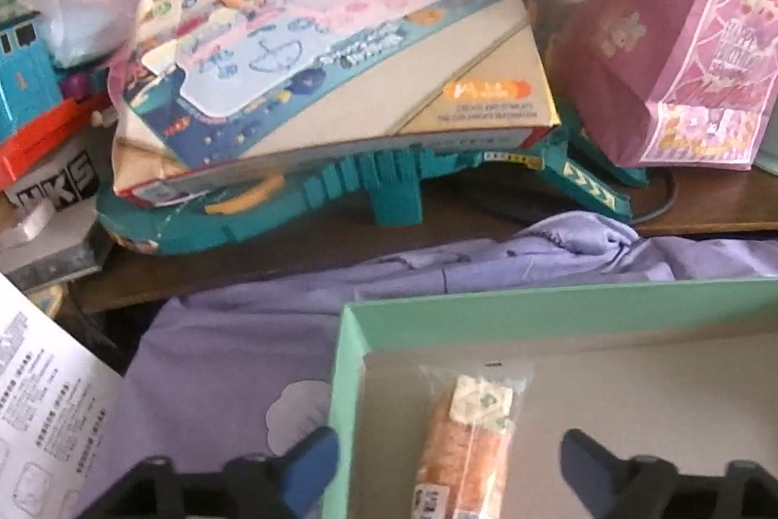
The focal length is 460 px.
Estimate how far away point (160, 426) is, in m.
0.25
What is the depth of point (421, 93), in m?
0.27
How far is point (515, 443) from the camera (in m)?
0.24
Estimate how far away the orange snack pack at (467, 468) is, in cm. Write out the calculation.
Physical span ≈ 4.2 cm
Edge pixels: (419, 460), (507, 475)
Span in pixels = √((507 − 419)² + (475 − 460)²) = 89 px
Depth = focal length × physical span / span in pixels = 460 × 4.2 / 89 = 21.7 cm
